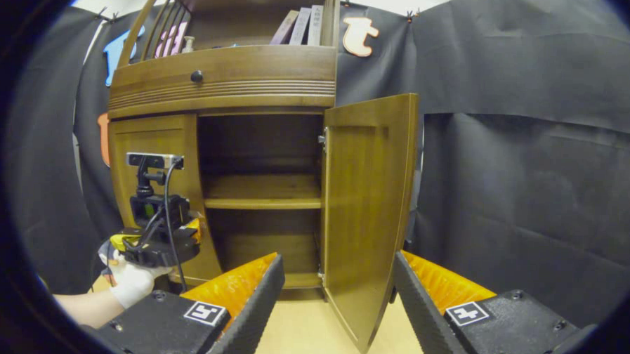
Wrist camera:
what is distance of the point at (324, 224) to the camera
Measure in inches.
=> 19 in, roughly.
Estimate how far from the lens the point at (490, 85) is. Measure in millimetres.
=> 559 mm from the camera.
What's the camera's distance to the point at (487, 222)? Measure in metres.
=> Roughly 0.63 m.
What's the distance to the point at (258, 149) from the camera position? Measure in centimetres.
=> Around 77 cm.
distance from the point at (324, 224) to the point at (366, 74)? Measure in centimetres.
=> They're about 87 cm apart.
